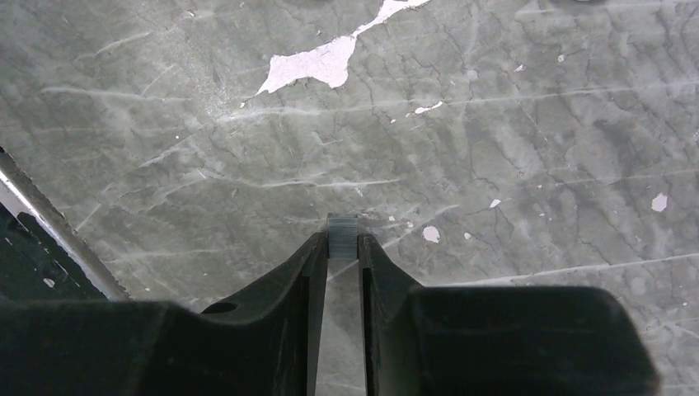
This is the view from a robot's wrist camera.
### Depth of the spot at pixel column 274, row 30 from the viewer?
~12.7 cm

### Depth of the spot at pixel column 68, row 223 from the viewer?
~15.1 cm

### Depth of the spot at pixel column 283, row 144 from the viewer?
~14.0 cm

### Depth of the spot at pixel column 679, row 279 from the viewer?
~15.9 cm

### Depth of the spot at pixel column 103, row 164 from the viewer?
~14.3 cm

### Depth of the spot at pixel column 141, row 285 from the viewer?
~16.1 cm

